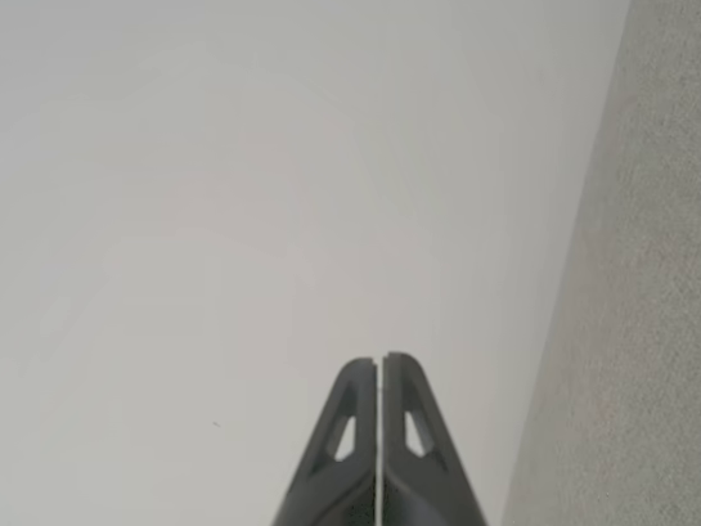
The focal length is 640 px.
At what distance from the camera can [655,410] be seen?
281mm

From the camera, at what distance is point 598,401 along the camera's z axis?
0.354 m

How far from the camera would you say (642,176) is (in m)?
0.309

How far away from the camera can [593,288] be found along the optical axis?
1.223ft

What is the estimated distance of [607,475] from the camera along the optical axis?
332 mm
